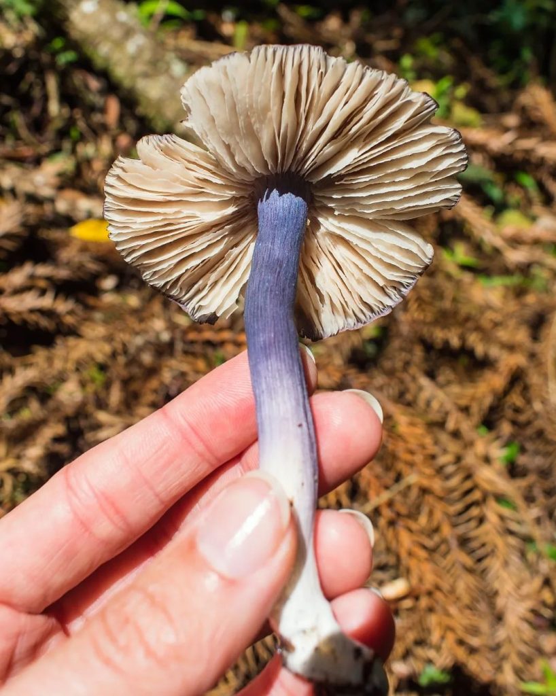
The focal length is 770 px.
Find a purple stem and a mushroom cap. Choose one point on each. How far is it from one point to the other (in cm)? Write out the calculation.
Purple stem: at (281, 349), depth ≈ 13.1 cm
Mushroom cap: at (299, 140), depth ≈ 12.2 cm
Difference in the image plane ≈ 3.3 cm
Depth difference = 13.1 − 12.2 = 0.9 cm
Total distance = √(difference in the image plane² + depth difference²) = √(3.3² + 0.9²) = 3.4 cm
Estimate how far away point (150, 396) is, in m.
0.183
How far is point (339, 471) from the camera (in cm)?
15.1
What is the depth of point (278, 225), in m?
0.129
